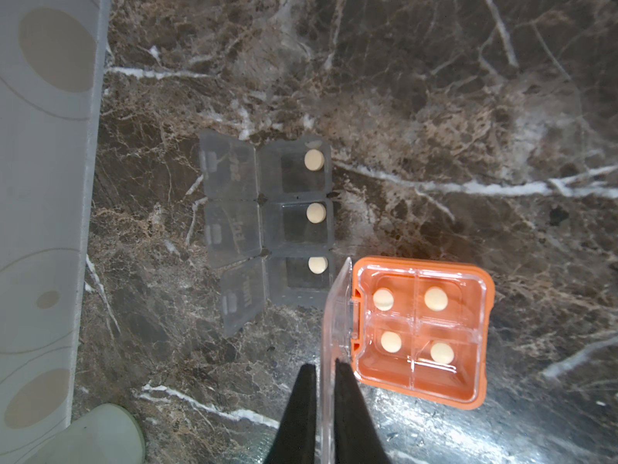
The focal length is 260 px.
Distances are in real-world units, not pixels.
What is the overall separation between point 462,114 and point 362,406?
13.4 cm

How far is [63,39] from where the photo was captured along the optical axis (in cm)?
23.9

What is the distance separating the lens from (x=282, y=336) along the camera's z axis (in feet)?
0.580

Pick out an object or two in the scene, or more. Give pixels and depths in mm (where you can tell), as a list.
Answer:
- clear three-part pillbox (297, 225)
- orange pillbox (418, 334): 129 mm
- wall (17, 201): 243 mm

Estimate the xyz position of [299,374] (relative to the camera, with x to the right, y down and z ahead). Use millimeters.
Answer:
(-3, 45, 87)

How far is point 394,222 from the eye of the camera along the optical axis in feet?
0.478

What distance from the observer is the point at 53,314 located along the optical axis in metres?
0.294

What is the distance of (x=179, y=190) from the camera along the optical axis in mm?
193

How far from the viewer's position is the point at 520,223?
0.125m

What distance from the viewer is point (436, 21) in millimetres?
130

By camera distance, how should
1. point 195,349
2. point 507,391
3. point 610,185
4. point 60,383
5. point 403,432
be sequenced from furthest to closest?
point 60,383, point 195,349, point 403,432, point 507,391, point 610,185

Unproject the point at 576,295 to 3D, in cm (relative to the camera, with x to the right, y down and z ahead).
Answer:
(13.2, 3.0, 12.0)

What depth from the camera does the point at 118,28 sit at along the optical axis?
19.8cm

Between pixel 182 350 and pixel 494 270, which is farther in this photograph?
pixel 182 350

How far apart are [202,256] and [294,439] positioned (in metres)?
0.152

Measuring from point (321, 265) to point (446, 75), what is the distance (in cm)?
11.6

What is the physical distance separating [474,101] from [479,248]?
2.80 inches

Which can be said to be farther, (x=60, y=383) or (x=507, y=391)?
(x=60, y=383)
